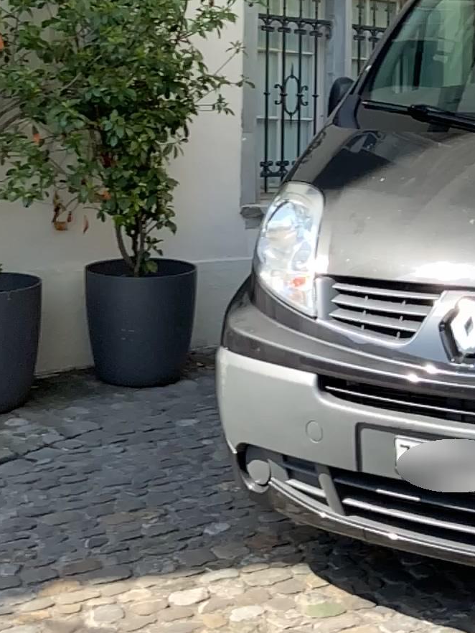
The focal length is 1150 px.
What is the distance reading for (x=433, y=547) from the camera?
3254mm

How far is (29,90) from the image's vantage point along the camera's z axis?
481cm

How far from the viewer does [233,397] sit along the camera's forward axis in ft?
11.0

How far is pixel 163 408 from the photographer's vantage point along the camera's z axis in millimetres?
5057

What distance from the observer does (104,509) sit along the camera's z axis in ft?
12.8

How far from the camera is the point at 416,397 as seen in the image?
9.00ft

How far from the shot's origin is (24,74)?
4.70m

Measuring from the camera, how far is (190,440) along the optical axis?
15.1 feet

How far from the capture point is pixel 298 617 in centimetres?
306
